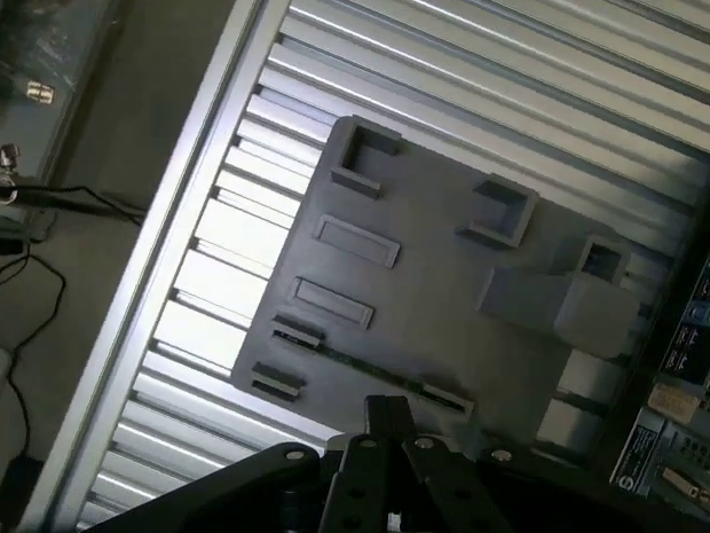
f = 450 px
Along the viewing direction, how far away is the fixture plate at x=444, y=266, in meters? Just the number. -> 0.315
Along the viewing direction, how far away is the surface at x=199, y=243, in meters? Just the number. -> 0.328
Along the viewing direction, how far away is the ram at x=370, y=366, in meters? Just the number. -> 0.314
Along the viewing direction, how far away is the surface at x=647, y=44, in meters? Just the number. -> 0.325
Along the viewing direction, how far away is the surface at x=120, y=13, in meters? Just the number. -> 1.176
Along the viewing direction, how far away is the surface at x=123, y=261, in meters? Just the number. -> 1.183
